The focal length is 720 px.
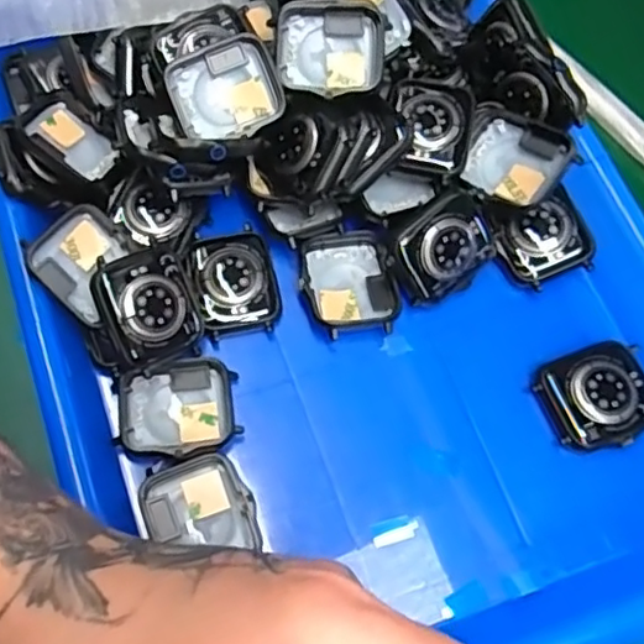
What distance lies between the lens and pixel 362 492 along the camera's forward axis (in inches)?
11.28

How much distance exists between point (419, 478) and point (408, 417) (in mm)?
24

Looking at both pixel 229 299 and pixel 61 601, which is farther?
pixel 229 299

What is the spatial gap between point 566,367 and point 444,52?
14.1 cm

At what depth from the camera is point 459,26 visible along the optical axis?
321 millimetres

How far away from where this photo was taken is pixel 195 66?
280mm

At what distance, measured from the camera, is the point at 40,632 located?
0.564 ft

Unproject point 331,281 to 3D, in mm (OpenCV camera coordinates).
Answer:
(3, -18, 313)

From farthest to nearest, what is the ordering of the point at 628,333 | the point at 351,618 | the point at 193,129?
the point at 628,333
the point at 193,129
the point at 351,618

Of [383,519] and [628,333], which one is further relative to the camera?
[628,333]

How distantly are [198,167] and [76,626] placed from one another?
176mm

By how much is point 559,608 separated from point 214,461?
0.428ft

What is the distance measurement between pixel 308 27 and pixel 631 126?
169mm

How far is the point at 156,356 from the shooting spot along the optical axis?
277mm

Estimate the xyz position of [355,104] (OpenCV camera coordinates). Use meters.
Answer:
(0.012, -0.088, 0.291)

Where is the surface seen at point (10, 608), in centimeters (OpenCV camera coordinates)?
(-7.8, 7.1, 17.5)

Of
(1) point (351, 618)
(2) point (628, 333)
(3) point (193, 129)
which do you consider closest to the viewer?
(1) point (351, 618)

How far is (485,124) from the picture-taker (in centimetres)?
31.7

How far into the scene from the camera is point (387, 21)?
0.959 ft

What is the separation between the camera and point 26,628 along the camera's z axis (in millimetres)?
173

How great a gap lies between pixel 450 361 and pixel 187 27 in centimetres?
17.4

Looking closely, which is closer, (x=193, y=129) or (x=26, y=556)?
(x=26, y=556)

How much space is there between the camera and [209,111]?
0.284 m
